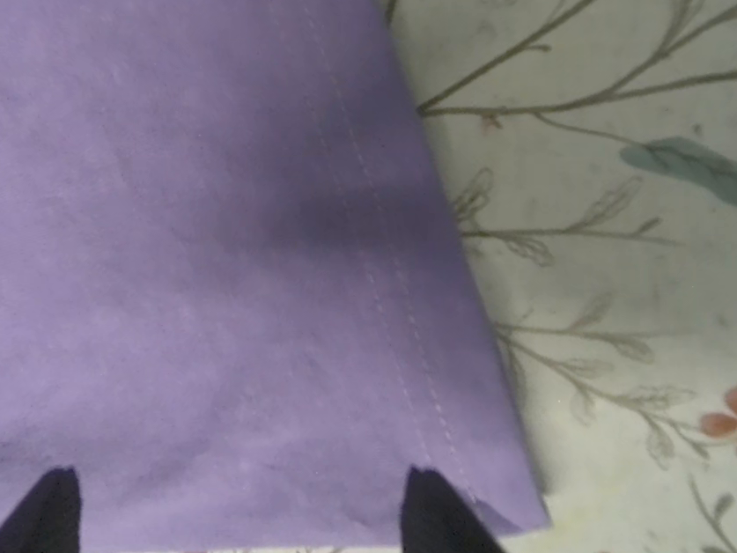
Q1. In the actual world, the spot at pixel (x=735, y=96) is how far from the spot at pixel (x=613, y=501)?
A1. About 82 mm.

Q2. From this vantage point, how far off is the spot at pixel (x=302, y=178)?
A2. Estimated at 130 mm.

Q3. Check: the spot at pixel (x=703, y=465) nearer than 70 mm to camera? (Y/N)
A3. N.

Q4. Tell me if the spot at pixel (x=66, y=0) is nearer to the camera than 50 mm. (Y/N)
A4. N.

Q5. Compare the depth of the spot at pixel (x=735, y=96) and the spot at pixel (x=615, y=514); which is closer to the camera?
A5. Looks like the spot at pixel (x=735, y=96).

